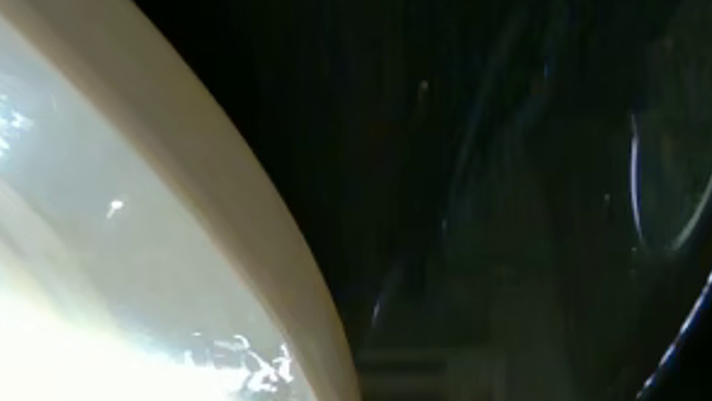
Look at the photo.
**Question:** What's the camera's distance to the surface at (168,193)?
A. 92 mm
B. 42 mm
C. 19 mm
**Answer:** A.

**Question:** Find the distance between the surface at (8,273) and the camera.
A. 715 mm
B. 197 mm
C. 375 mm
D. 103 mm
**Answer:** D.

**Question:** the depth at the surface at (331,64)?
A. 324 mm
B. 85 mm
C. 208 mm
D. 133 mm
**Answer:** B.

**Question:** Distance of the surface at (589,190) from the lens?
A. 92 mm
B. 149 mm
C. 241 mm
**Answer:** A.

